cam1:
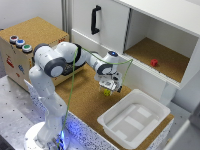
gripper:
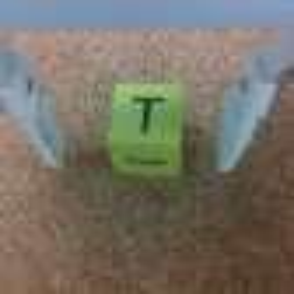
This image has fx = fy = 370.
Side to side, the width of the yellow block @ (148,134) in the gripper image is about 0.032 m.
